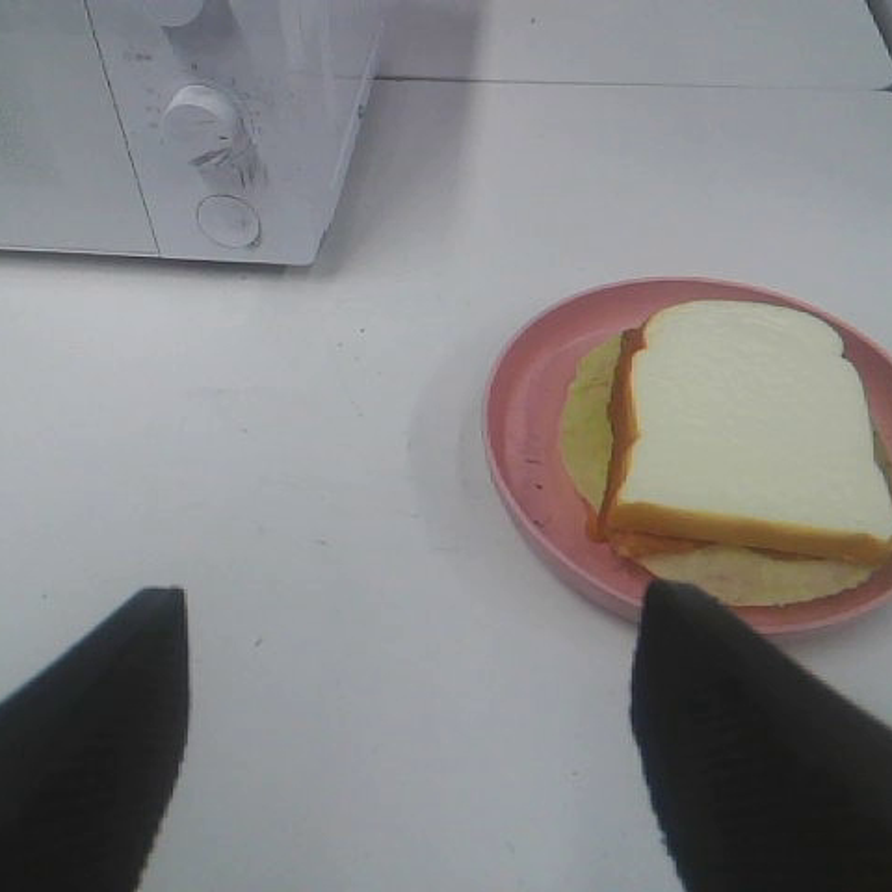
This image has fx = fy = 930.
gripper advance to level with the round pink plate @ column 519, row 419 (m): 0.329
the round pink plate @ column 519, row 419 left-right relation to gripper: right
